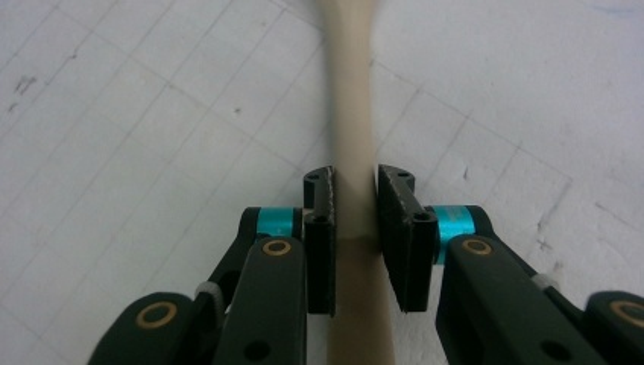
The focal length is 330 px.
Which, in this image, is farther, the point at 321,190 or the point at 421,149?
the point at 421,149

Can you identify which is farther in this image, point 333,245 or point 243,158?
point 243,158

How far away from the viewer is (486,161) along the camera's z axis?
11.2cm

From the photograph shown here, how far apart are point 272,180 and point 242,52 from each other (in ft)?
0.163

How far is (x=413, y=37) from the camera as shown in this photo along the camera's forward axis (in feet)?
0.394

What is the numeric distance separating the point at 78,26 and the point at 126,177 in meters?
0.065

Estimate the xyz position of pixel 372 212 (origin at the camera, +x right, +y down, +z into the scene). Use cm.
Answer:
(1.4, 0.8, 9.1)

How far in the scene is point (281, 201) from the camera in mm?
113

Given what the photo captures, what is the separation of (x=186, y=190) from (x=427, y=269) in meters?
0.084

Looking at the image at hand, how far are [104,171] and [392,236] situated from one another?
104mm

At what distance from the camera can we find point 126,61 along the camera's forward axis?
0.124 metres

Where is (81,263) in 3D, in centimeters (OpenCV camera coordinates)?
(-8.3, 2.8, 11.3)

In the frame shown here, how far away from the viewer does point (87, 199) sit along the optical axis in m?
0.116

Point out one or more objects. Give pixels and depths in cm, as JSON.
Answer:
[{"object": "handle", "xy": [350, 92], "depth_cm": 11.5}]

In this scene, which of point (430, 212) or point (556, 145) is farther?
point (556, 145)

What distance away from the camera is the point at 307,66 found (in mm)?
120

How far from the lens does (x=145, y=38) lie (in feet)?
0.410

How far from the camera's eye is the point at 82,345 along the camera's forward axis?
10.8 cm
